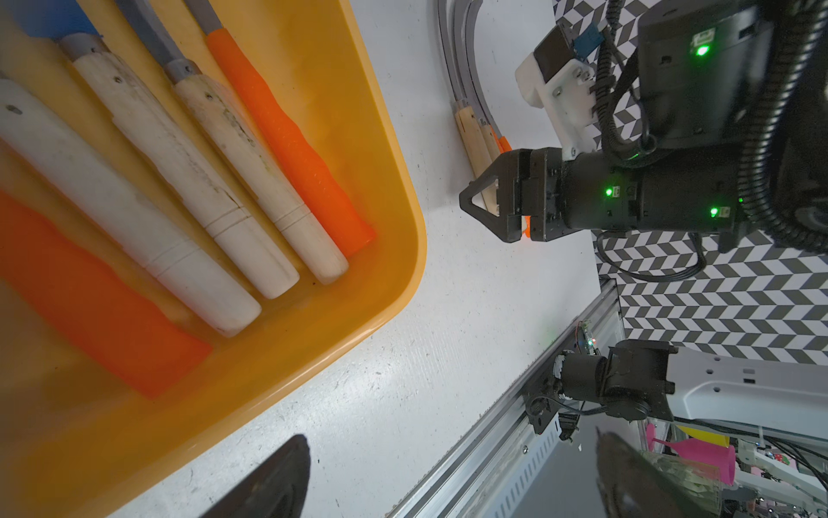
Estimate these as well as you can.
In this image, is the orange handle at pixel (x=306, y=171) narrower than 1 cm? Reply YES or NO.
NO
